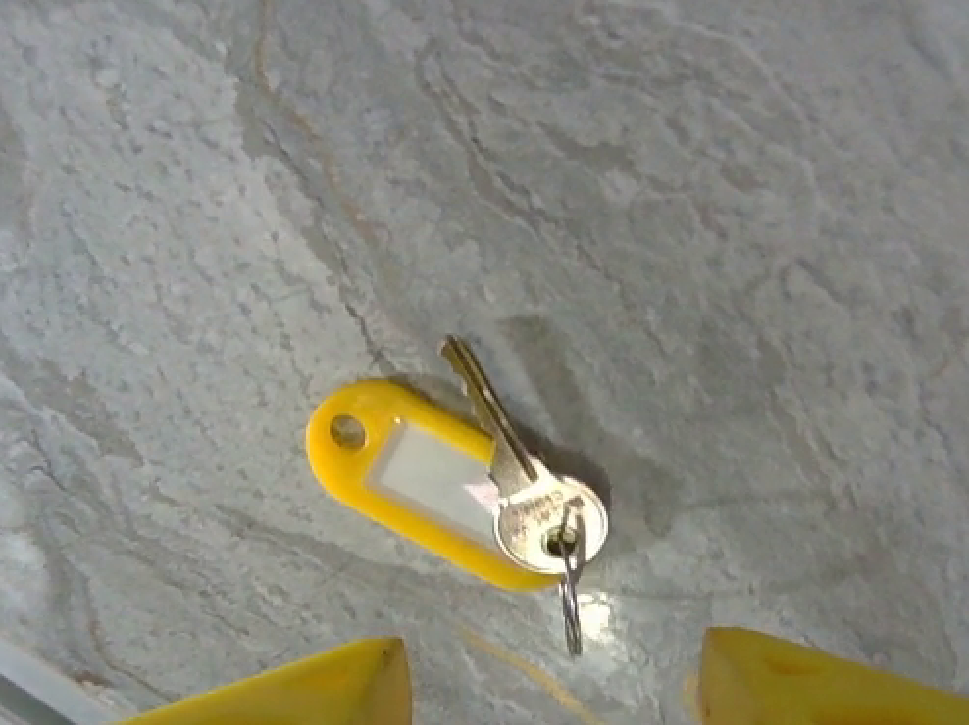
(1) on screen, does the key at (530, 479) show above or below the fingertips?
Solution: The key at (530, 479) appears above the fingertips in the photo.
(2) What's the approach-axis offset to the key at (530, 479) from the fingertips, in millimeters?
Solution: About 32 millimeters along the axis.
